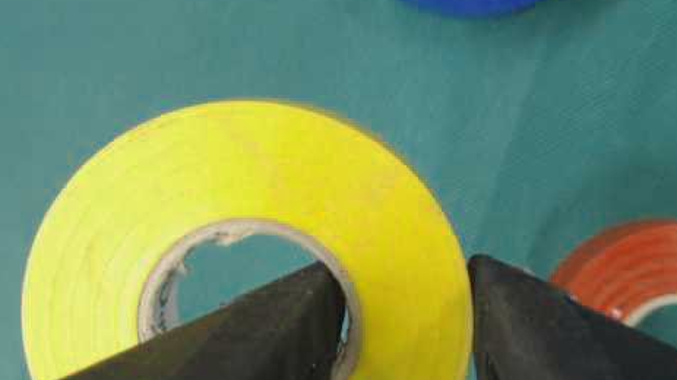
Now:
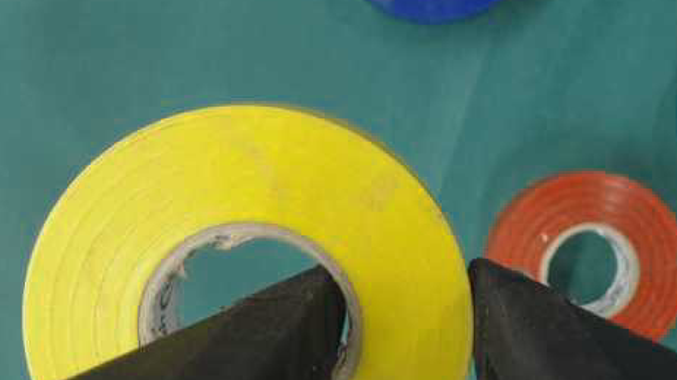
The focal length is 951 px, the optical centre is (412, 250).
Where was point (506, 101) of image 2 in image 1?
[566, 123]
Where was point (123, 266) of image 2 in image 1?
moved
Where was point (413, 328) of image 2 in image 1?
moved
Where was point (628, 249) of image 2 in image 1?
out of view
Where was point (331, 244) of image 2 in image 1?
moved
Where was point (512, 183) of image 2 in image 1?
[570, 233]
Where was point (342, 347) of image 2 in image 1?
moved
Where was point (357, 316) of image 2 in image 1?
moved
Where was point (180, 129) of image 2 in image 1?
moved
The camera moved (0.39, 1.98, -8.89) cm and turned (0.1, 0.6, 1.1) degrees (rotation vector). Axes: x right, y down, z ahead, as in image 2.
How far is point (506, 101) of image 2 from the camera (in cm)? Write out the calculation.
Match in image 1: (566, 123)
Lens distortion: small
Corrected for the turn = (566, 123) rotated by (-0.1, -0.6, -1.1) degrees = (553, 122)
Shift in x = 553 - 506 = 47 px
Pixels from centre = 553 - 412 = 141 px
Depth = (focal length * move right - pixels from centre * move ahead) / shift = (951 * 0.39 - 141 * (-8.89)) / 47 = (370.89 - (-1253.49)) / 47 = 1624.38 / 47 = 34.6 cm
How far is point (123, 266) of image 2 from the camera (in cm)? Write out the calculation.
Match in image 1: it moved, so can't triangulate
Depth ~ 13.8 cm
